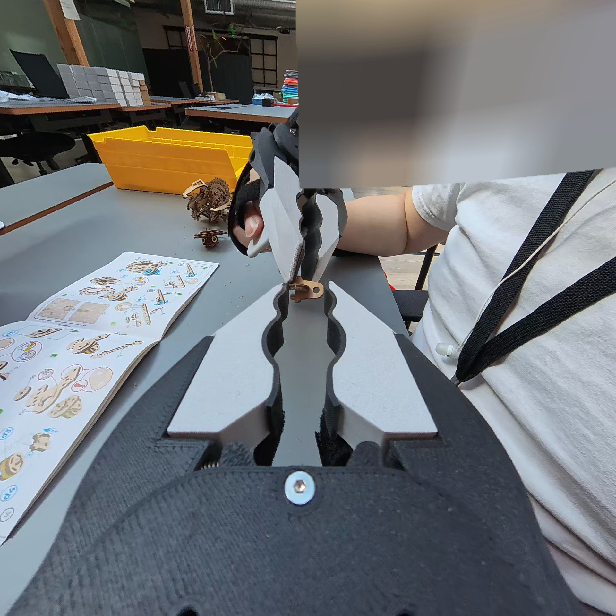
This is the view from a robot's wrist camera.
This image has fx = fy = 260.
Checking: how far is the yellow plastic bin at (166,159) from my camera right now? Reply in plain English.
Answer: It's about 53.5 cm away.
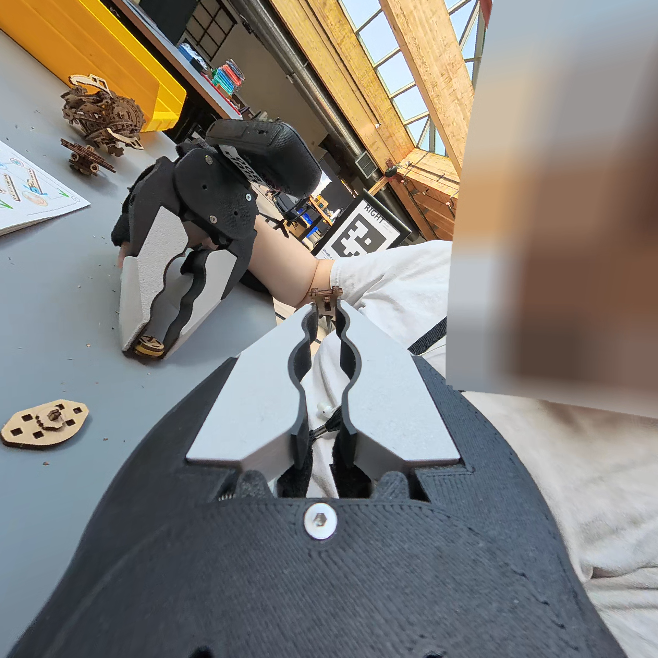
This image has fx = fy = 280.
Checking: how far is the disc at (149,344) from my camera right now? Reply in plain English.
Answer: It's about 19.8 cm away.
